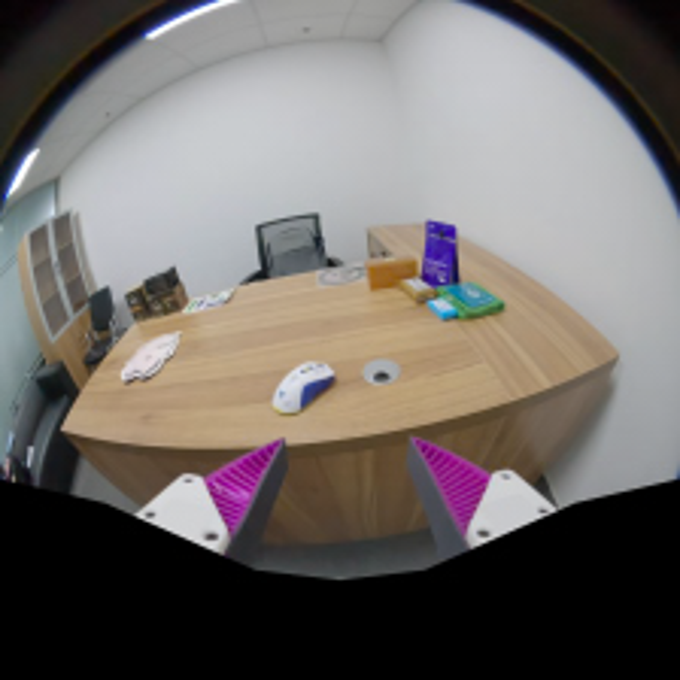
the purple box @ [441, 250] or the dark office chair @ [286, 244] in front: the purple box
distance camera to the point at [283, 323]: 67.2 centimeters
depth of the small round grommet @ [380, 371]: 46.7 centimeters
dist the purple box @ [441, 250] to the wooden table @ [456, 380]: 41.2 centimeters
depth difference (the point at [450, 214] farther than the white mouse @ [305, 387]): 90.8 centimeters
